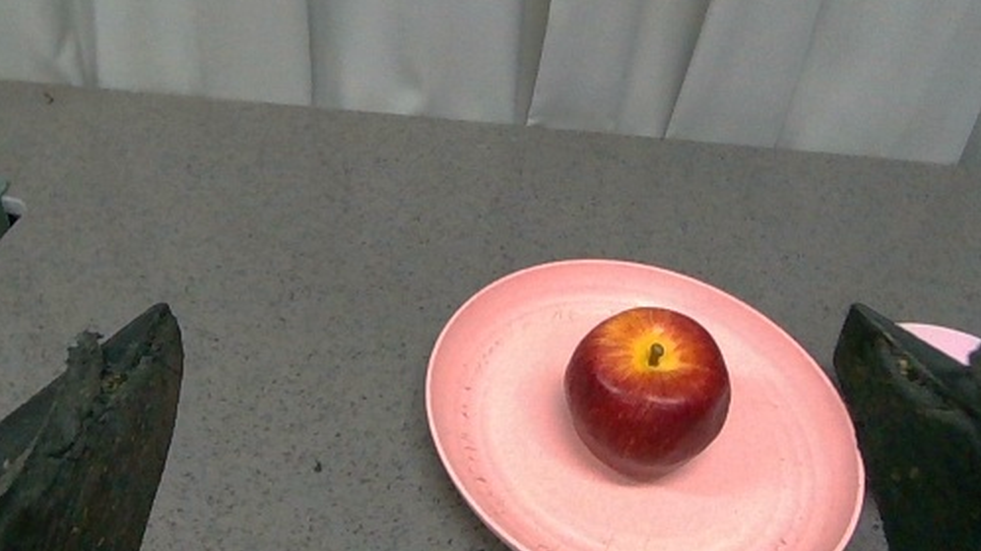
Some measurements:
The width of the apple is 8.1 centimeters.
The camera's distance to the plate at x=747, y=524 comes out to 38.9 centimeters.
